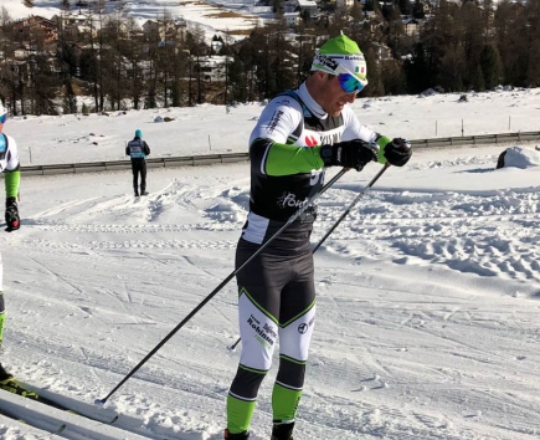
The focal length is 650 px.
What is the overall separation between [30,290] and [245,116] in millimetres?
29493

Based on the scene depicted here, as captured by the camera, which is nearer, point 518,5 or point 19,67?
point 19,67

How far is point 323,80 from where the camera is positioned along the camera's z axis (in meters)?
3.62

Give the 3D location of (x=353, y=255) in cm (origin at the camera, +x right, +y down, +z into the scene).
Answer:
(123, 53, 968)

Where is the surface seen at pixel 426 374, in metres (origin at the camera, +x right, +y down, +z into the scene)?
(1.31, 1.30, 5.47)

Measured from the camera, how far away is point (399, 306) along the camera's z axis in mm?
7363

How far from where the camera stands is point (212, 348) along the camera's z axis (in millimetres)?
6306

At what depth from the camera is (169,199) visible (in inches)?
657

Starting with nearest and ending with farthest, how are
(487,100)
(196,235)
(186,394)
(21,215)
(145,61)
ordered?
(186,394)
(196,235)
(21,215)
(487,100)
(145,61)

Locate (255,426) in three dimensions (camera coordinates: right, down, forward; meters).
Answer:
(-0.11, 1.50, 4.64)

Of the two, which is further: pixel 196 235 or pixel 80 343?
pixel 196 235

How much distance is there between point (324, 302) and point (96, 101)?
5074cm

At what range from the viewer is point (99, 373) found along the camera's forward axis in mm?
5736

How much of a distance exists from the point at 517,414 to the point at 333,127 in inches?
99.8

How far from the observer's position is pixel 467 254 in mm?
9015

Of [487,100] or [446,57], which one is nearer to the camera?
[487,100]

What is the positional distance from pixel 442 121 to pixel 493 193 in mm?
21919

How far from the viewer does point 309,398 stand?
5.14 metres

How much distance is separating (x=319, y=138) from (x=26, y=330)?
15.5 feet

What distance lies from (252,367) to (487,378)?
8.22 feet

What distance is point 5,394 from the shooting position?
5.16 m

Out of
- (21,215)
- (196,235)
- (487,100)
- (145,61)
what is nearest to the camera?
(196,235)

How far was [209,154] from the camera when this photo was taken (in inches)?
1014
